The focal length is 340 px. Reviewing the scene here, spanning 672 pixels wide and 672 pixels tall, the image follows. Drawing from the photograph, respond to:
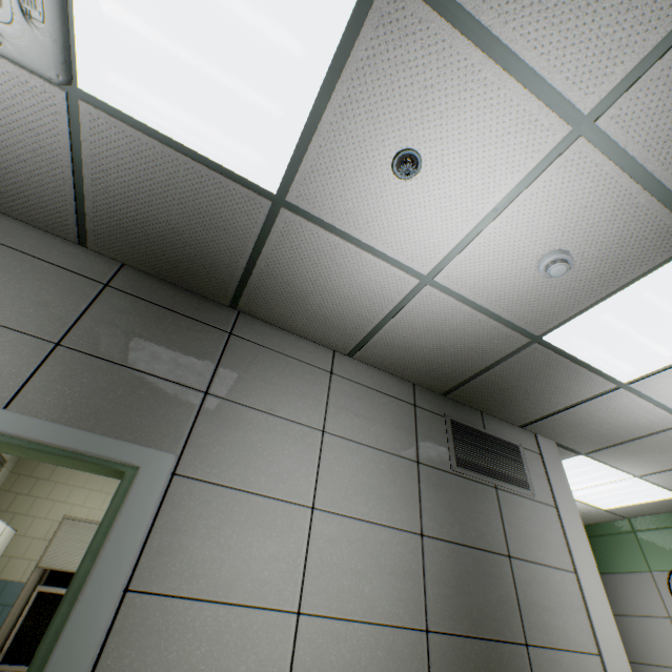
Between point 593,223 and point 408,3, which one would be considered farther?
point 593,223

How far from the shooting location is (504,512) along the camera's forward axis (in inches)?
107

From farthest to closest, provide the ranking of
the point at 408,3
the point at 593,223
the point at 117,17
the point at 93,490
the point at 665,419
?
the point at 93,490 → the point at 665,419 → the point at 593,223 → the point at 117,17 → the point at 408,3

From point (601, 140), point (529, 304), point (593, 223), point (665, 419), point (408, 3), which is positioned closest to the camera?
point (408, 3)

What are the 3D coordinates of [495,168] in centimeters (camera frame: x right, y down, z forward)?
(75, -79, 158)

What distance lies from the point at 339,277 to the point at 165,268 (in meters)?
1.17

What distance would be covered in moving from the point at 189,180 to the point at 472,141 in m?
1.41

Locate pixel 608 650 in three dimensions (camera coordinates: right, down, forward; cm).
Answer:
(198, 228, 244)

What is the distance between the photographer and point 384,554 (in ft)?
6.77

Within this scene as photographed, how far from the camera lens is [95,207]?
1.96 metres

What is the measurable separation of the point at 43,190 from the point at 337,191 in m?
1.68

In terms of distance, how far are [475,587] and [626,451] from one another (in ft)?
8.44

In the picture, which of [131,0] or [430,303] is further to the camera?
[430,303]

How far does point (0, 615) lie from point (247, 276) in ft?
19.3

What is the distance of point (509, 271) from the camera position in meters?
2.01

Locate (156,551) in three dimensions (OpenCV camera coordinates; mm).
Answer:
(-834, 999, 1564)

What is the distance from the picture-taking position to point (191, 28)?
4.29ft

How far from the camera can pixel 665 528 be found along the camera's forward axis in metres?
4.81

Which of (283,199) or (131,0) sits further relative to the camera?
(283,199)

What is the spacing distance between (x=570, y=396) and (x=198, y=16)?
3.51 m

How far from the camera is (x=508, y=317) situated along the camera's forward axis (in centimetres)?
228

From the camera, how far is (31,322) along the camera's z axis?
1.83m

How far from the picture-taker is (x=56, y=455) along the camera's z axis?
159cm
